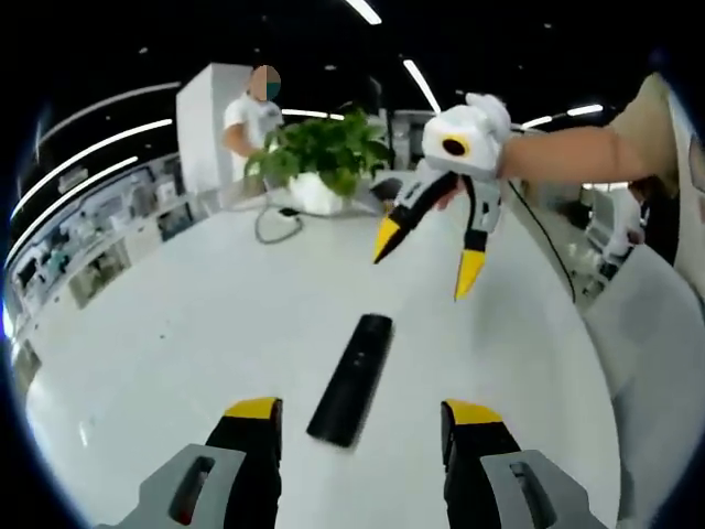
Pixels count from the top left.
viewer distance to the spot at pixel (384, 327) (centimetres) ... 25.0
deeper of the spot at pixel (437, 281) and the spot at pixel (437, 378) ... spot at pixel (437, 281)
the spot at pixel (255, 287) camera distance (centimetres) ... 35.1
Distance (the spot at pixel (174, 193), the spot at pixel (204, 173)) (centimetres) ... 68.6
lens-to-spot at pixel (174, 193) distance (centimetres) ... 210.1
the spot at pixel (193, 269) camera depth (centimetres) ... 42.7
